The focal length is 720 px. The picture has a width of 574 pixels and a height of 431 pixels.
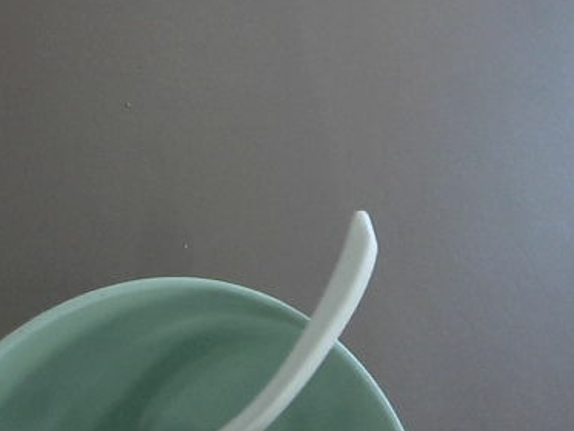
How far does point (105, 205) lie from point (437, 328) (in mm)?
140

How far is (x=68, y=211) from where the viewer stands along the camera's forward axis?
256 mm

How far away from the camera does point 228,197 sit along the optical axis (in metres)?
0.282

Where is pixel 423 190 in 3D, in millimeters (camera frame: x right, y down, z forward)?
(62, -12, 322)

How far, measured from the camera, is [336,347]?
0.690 feet

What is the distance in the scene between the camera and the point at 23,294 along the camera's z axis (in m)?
0.239

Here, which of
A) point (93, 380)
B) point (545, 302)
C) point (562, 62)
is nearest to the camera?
point (93, 380)

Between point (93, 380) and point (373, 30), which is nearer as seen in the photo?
point (93, 380)

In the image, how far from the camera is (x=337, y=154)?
1.023 ft

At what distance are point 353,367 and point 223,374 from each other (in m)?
0.045

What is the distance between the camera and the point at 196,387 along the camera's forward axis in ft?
0.758

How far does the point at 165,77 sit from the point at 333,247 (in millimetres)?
98

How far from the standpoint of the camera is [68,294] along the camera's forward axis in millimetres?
244

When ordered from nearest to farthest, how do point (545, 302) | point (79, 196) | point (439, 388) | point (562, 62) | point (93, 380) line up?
point (93, 380) → point (79, 196) → point (439, 388) → point (545, 302) → point (562, 62)

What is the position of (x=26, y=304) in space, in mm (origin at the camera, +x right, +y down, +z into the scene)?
(-85, 29, 238)

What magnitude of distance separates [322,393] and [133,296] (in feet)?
0.213

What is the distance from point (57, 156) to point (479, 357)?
0.184m

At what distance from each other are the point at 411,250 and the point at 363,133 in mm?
58

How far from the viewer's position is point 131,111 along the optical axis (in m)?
0.282

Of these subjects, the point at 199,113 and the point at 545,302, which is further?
the point at 545,302

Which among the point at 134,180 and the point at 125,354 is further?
the point at 134,180

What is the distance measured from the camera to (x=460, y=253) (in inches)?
12.40

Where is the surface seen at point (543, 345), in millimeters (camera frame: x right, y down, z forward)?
(111, 56, 312)
